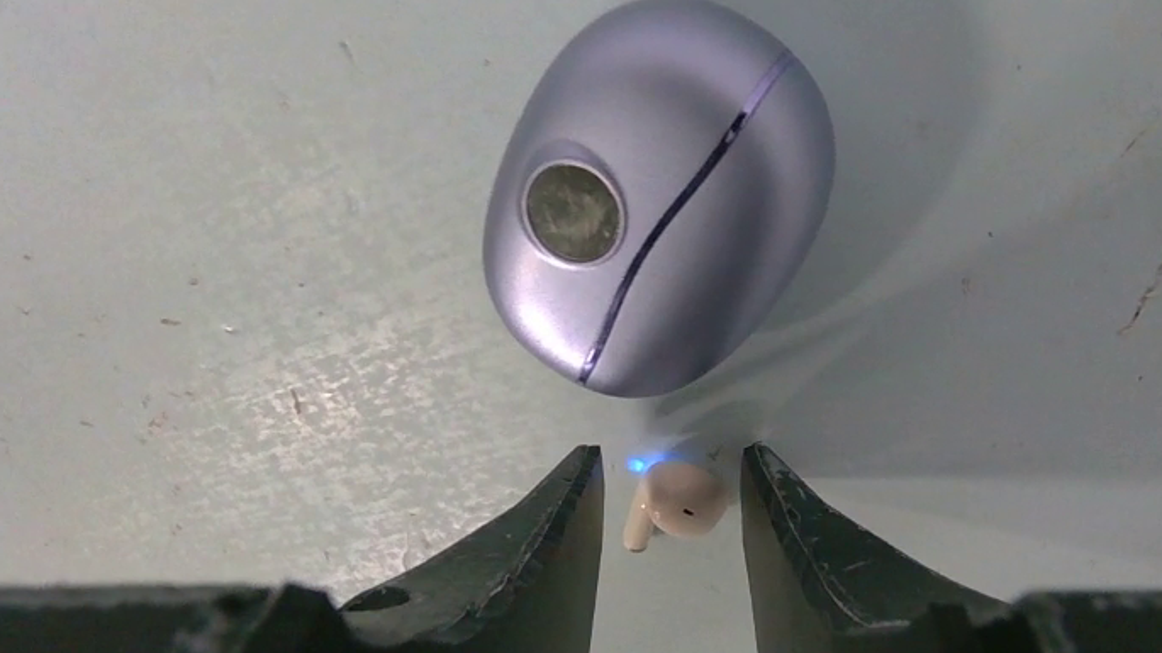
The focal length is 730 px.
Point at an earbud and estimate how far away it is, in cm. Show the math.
Pixel: (681, 497)
Endpoints: (661, 462), (681, 536)
Apparent size = sqrt((681 - 661)**2 + (536 - 462)**2) = 77 px
Actual size ~ 1.6 cm
Distance = focal length * actual size / apparent size = 730 * 1.6 / 77 = 15.2 cm
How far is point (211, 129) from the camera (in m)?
0.15
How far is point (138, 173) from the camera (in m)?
0.16
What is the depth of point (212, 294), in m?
0.17
